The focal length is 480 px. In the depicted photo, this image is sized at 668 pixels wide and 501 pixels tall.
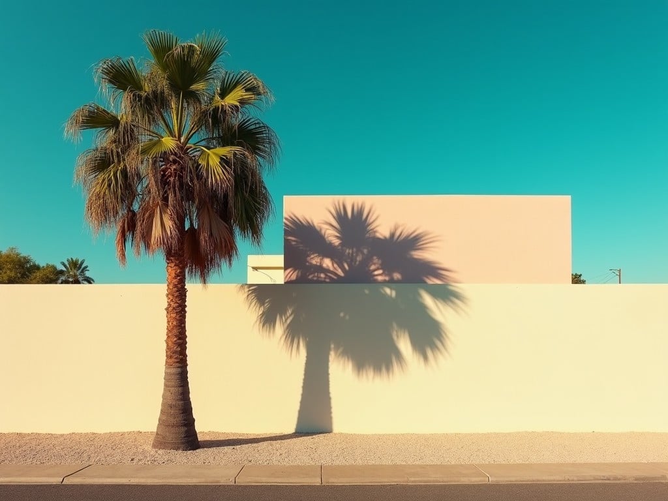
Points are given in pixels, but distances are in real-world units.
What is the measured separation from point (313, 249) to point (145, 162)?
18.1ft

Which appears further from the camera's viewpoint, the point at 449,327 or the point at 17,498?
the point at 449,327

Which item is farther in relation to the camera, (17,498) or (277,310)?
(277,310)

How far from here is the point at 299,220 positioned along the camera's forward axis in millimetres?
12531

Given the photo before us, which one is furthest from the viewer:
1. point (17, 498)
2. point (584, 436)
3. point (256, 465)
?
point (584, 436)

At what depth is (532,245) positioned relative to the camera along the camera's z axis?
1284 cm

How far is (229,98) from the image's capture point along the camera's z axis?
324 inches

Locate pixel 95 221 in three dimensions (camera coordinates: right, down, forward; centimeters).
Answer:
(-391, -48, 795)

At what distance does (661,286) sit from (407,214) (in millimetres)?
5834

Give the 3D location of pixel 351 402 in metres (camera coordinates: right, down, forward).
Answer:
(0.35, 2.93, 9.33)

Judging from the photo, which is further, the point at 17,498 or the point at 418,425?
the point at 418,425

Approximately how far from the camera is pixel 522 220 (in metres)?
12.9

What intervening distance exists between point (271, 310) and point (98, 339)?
3407mm

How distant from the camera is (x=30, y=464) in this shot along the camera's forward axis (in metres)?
7.29

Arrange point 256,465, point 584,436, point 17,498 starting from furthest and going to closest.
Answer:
point 584,436 → point 256,465 → point 17,498

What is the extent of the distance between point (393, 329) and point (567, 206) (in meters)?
6.78

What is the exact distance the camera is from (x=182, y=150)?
8.02m

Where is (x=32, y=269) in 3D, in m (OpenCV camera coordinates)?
(-21.96, 1.35, 35.25)

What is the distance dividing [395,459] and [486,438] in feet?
7.34

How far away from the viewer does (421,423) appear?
9.29 meters

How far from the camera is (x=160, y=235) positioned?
7.71 m

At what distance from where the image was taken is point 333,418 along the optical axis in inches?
366

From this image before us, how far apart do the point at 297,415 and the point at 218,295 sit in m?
2.78
